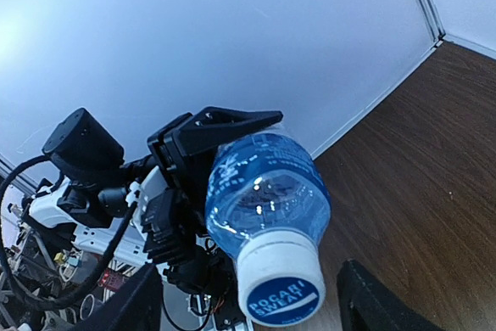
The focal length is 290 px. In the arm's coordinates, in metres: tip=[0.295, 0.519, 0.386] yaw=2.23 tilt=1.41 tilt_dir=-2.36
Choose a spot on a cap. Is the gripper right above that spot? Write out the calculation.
Cap: at (281, 290)
Spot straight below the gripper: (250, 279)
Error right in the picture ~ 0.015 m
Error up in the picture ~ -0.009 m
Picture right, in the arm's axes = (cos(yaw), sin(yaw)) = (cos(2.23), sin(2.23)) = (-0.612, 0.790)
Picture up, in the arm's axes = (-sin(yaw), cos(yaw)) = (-0.790, -0.612)
Move = error right * picture right + error up * picture up = 0.015 * (-0.612, 0.790) + (-0.009) * (-0.790, -0.612) = (-0.002, 0.017) m
New position = tip + move = (0.295, 0.519) + (-0.002, 0.017) = (0.293, 0.536) m
Length of the move = sqrt((-0.002)**2 + 0.017**2) = 0.017 m
Lined up (within 0.02 m)? 0.017 < 0.02, so yes
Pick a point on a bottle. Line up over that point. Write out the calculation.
Bottle: at (269, 208)
Spot straight below the gripper: (250, 279)
Error right in the picture ~ 0.010 m
Error up in the picture ~ 0.030 m
Picture right, in the arm's axes = (cos(yaw), sin(yaw)) = (cos(2.23), sin(2.23)) = (-0.612, 0.790)
Picture up, in the arm's axes = (-sin(yaw), cos(yaw)) = (-0.790, -0.612)
Move = error right * picture right + error up * picture up = 0.010 * (-0.612, 0.790) + 0.030 * (-0.790, -0.612) = (-0.030, -0.010) m
New position = tip + move = (0.295, 0.519) + (-0.030, -0.010) = (0.265, 0.509) m
Length of the move = sqrt((-0.030)**2 + (-0.010)**2) = 0.032 m
Lined up before moving (within 0.02 m)? 0.032 >= 0.02, so no
